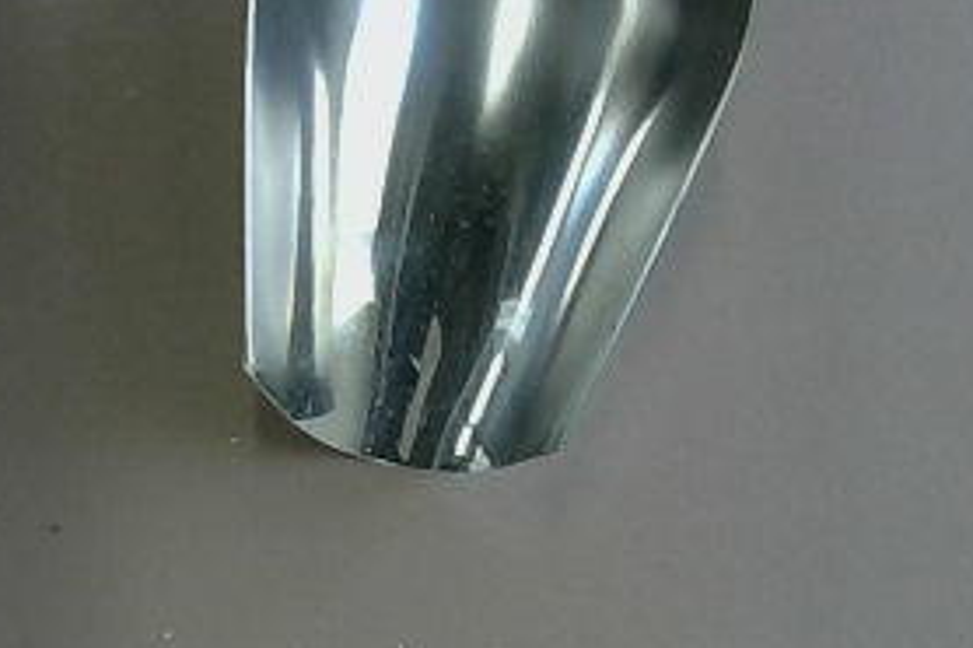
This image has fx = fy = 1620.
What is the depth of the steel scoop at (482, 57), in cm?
31.5
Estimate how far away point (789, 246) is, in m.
0.352
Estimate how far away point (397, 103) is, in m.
0.323
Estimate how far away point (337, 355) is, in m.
0.332
